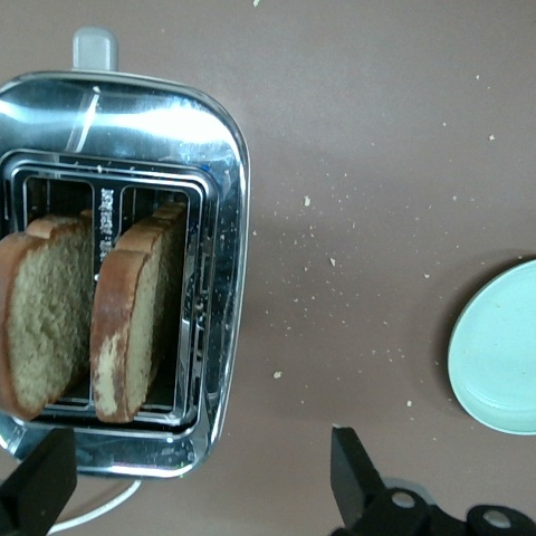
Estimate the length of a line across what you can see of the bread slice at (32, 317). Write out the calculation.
Physical size ~ 10.7 cm
Edges: (32, 222), (32, 418)
Apparent size = 418 - 222 = 196 px
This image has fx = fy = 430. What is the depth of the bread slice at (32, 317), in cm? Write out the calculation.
Depth = focal length * physical size / apparent size = 430 * 10.7 / 196 = 23.5 cm
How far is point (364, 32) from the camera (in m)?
0.38
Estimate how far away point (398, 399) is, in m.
0.47
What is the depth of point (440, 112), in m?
0.40
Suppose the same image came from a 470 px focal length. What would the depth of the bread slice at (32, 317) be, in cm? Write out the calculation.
Depth = focal length * physical size / apparent size = 470 * 10.7 / 196 = 25.7 cm
